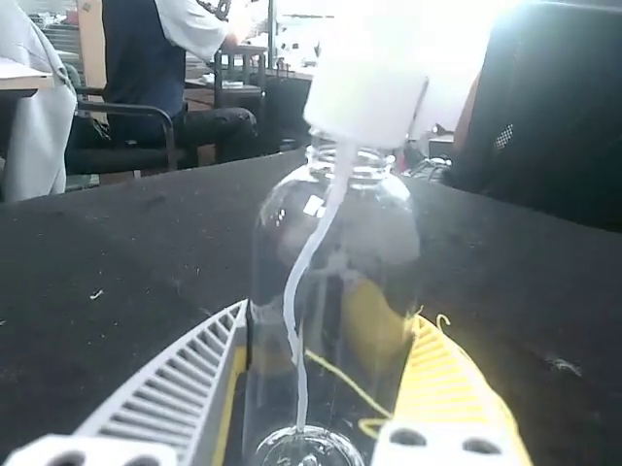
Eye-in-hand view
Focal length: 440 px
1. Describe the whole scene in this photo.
A clear bottle with a white top stands on a dark surface between two ribbed gripper fingers, one grey and one yellow. Behind it, a person in dark clothing with light sleeves sits in a chair in a cluttered, brightly lit room. Another dark chair-like shape is at the right.
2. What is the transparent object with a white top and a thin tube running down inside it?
A clear bottle
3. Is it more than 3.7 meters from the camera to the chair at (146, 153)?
no
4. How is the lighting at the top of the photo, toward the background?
It is very bright and washed out, with the background light overexposed.
